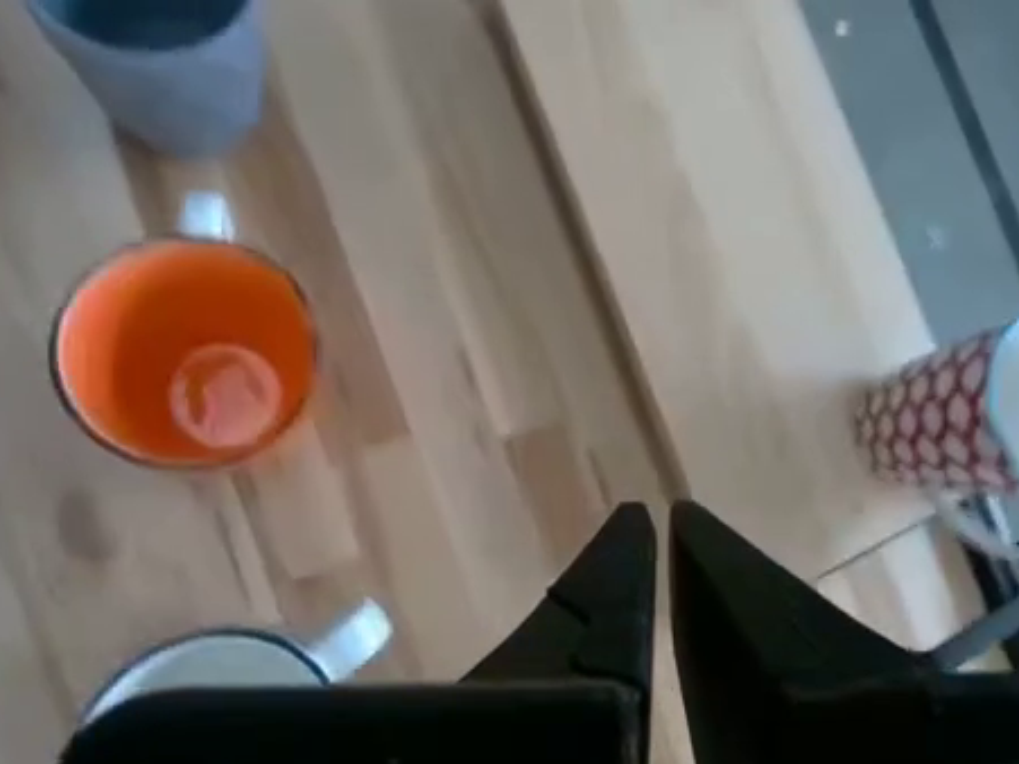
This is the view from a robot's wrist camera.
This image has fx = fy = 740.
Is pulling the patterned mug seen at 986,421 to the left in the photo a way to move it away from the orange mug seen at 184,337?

no

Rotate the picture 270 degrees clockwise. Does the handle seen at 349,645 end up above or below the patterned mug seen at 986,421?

below

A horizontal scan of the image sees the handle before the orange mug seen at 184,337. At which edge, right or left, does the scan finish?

left

